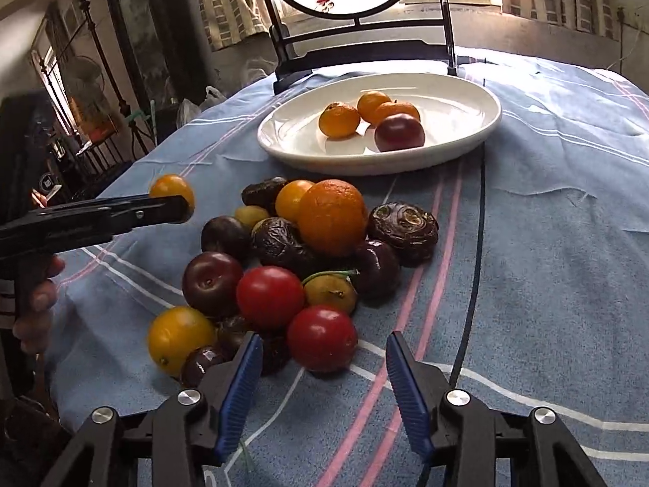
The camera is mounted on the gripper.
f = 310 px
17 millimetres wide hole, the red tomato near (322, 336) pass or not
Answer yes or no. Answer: No
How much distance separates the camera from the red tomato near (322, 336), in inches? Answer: About 4.9 inches.
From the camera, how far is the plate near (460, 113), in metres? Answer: Its depth is about 0.283 metres.
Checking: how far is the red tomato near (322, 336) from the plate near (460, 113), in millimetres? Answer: Around 289 millimetres.
